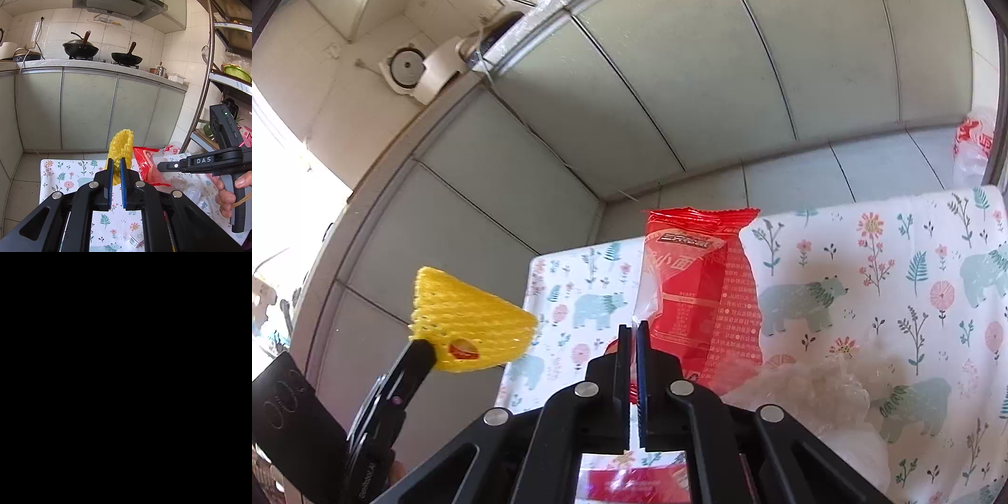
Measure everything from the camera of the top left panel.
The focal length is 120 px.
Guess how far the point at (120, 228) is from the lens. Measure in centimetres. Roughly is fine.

16

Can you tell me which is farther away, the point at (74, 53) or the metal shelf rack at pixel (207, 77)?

point at (74, 53)

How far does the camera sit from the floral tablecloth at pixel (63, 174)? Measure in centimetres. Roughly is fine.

24

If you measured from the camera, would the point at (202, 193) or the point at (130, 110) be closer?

point at (202, 193)

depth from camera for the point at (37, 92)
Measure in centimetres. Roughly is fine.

63

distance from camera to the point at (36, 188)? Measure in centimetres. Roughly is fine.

54

